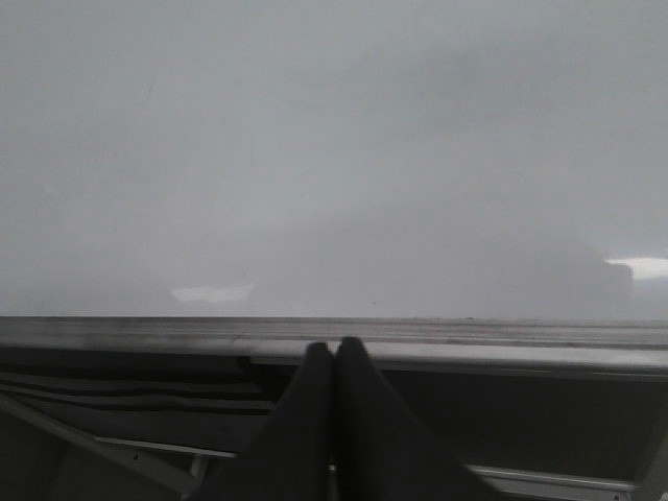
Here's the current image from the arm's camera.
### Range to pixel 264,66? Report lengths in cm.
around 25.9 centimeters

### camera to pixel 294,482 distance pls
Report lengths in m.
around 0.064 meters

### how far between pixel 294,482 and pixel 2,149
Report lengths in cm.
around 34.9 centimeters

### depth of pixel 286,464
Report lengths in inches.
around 2.7 inches

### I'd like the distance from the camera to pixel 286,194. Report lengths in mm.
around 261 millimeters

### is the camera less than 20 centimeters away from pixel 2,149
nope

